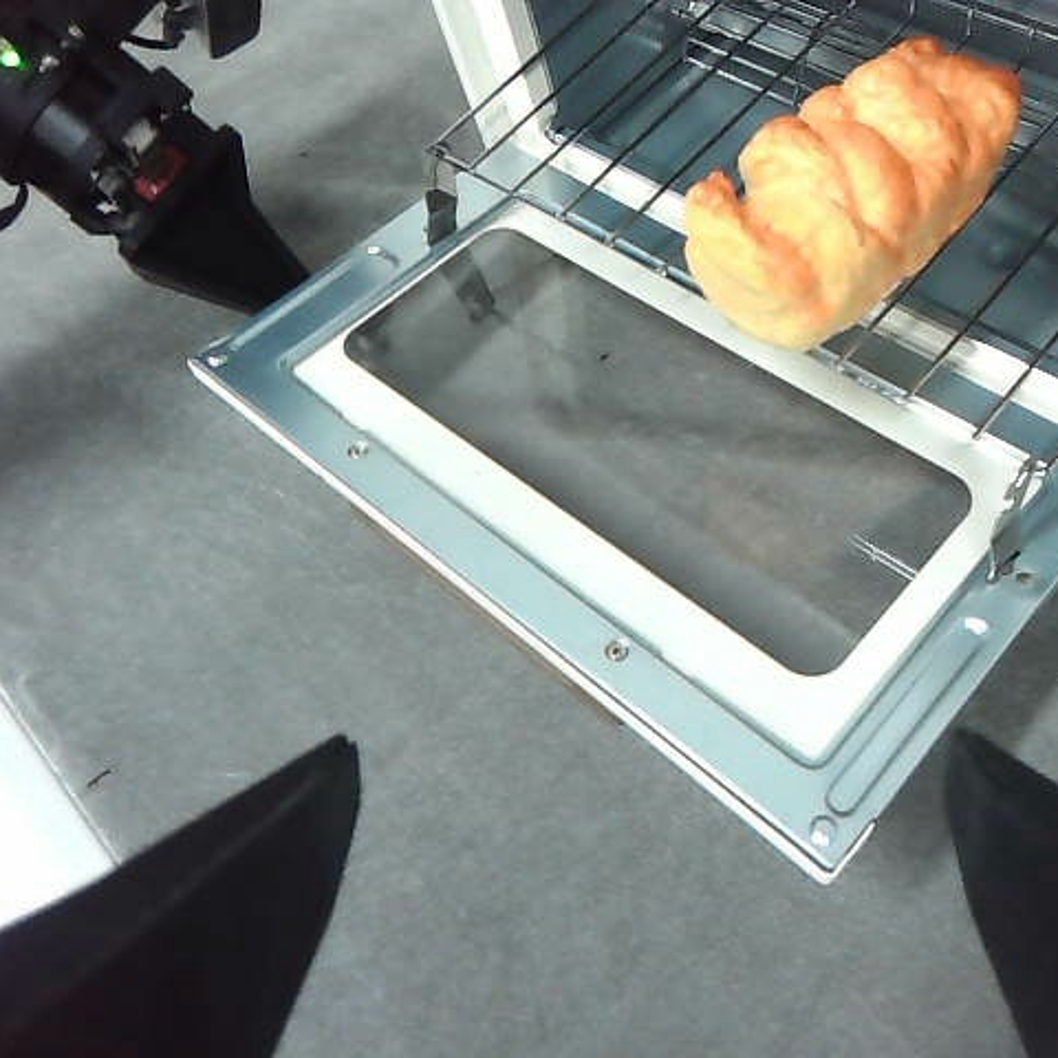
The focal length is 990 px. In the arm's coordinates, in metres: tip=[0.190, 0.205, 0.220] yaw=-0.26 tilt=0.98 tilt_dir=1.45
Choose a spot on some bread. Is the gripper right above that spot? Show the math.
Bread: at (865, 177)
Spot straight below the gripper: (784, 1015)
Offset right in the picture ≈ 0.044 m
Offset up in the picture ≈ 0.184 m
Picture right, in the arm's axes = (cos(yaw), sin(yaw)) = (cos(-0.26), sin(-0.26)) = (0.966, -0.257)
Picture up, in the arm's axes = (-sin(yaw), cos(yaw)) = (0.257, 0.966)
Move = offset right × picture right + offset up × picture up = 0.044 × (0.966, -0.257) + 0.184 × (0.257, 0.966) = (0.090, 0.166) m
Target = tip + move = (0.190, 0.205) + (0.090, 0.166) = (0.280, 0.371) m
Distance to move = √(0.090² + 0.166²) = 0.189 m
Lined up (within 0.02 m)? 0.189 ≥ 0.02, so no
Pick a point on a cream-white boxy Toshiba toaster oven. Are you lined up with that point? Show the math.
Cream-white boxy Toshiba toaster oven: at (776, 552)
Spot straight below the gripper: (784, 1015)
Offset right in the picture ≈ 0.008 m
Offset up in the picture ≈ 0.149 m
Picture right, in the arm's axes = (cos(yaw), sin(yaw)) = (cos(-0.26), sin(-0.26)) = (0.966, -0.257)
Picture up, in the arm's axes = (-sin(yaw), cos(yaw)) = (0.257, 0.966)
Move = offset right × picture right + offset up × picture up = 0.008 × (0.966, -0.257) + 0.149 × (0.257, 0.966) = (0.046, 0.142) m
Target = tip + move = (0.190, 0.205) + (0.046, 0.142) = (0.236, 0.347) m
Distance to move = √(0.046² + 0.142²) = 0.149 m
Lined up (within 0.02 m)? 0.149 ≥ 0.02, so no
